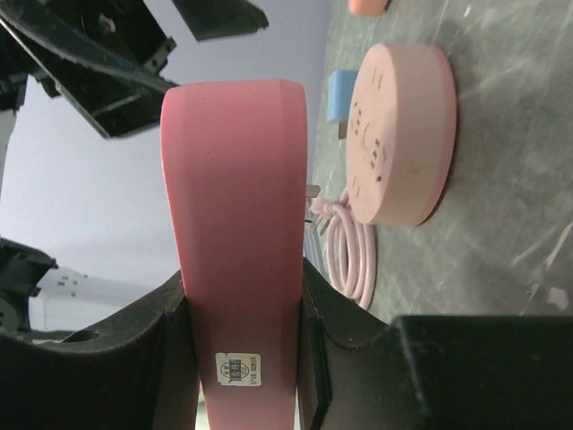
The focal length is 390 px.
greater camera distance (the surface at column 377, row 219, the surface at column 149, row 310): The surface at column 377, row 219.
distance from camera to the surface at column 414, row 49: 19.3 cm.
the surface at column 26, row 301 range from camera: 40.9 cm.
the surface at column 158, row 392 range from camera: 7.2 cm.
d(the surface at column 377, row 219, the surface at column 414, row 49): 8.6 cm.
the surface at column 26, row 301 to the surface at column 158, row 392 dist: 43.0 cm.
